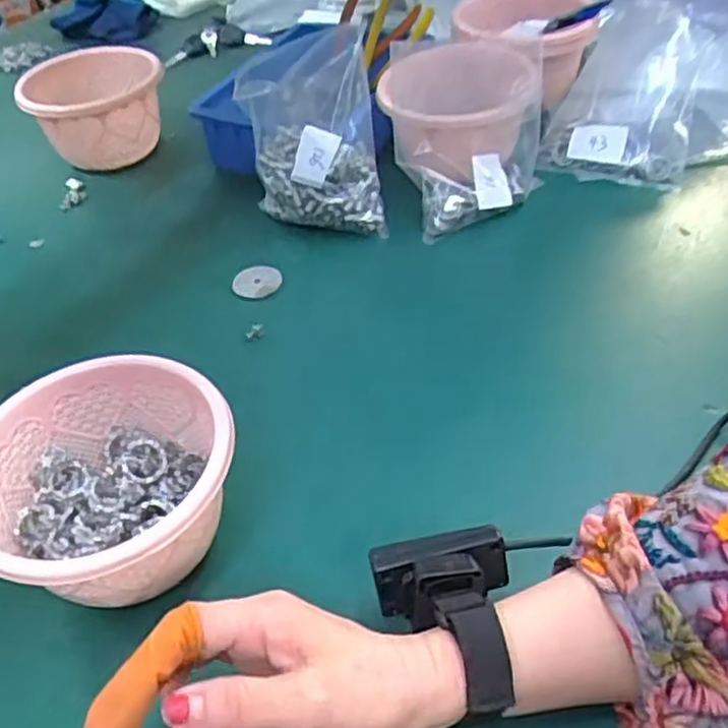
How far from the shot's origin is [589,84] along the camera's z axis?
80.4cm

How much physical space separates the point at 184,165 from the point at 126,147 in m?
0.063

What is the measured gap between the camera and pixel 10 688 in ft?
1.290

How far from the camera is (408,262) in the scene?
2.181 feet

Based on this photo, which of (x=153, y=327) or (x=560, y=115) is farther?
(x=560, y=115)

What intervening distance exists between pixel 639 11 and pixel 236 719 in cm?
83.1

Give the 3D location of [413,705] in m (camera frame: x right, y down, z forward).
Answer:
(0.021, 0.144, 0.311)

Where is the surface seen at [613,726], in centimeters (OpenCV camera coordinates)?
(12.4, 18.0, 36.5)

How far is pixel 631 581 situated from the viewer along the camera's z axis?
0.342 m

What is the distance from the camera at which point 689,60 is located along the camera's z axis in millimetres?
739

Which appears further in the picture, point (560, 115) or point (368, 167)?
point (560, 115)

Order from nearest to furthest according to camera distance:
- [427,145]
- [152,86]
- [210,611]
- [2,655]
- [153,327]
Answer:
[210,611] → [2,655] → [153,327] → [427,145] → [152,86]

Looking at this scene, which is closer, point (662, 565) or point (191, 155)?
point (662, 565)

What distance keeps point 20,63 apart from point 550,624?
3.550 ft

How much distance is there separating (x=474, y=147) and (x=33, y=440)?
45.1cm

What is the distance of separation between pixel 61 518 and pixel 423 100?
0.495 meters

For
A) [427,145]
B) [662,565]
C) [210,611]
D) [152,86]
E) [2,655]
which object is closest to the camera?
[210,611]

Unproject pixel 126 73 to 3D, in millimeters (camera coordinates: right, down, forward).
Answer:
(-267, -326, 828)

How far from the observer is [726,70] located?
799 mm

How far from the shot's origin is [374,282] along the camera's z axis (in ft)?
2.144

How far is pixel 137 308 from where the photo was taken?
2.160 ft

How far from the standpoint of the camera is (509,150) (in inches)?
27.66

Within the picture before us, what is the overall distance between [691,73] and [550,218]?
220 millimetres
